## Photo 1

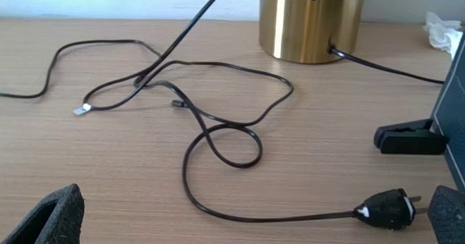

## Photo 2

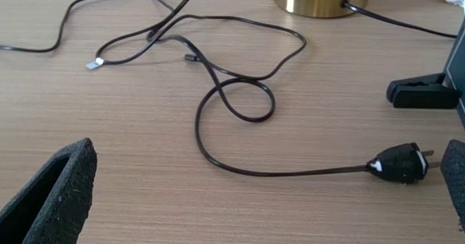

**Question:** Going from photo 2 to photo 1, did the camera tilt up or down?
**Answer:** up

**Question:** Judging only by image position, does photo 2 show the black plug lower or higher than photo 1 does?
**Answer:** higher

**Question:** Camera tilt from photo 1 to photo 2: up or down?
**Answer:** down

